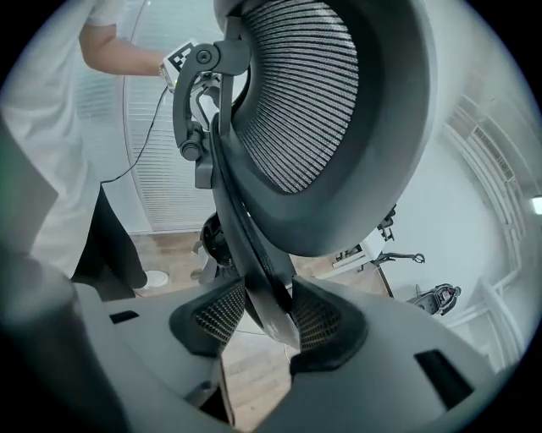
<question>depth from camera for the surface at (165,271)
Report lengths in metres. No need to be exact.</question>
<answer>approximately 0.77m</answer>
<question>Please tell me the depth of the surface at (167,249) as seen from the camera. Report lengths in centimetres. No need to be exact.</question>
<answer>approximately 87cm</answer>
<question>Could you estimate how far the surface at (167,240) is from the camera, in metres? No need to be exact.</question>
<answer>approximately 0.91m</answer>
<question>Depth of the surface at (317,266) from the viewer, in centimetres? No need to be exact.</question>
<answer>approximately 153cm</answer>
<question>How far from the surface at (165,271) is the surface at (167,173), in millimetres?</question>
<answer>approximately 735mm</answer>
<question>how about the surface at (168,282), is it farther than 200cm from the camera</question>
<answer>no</answer>
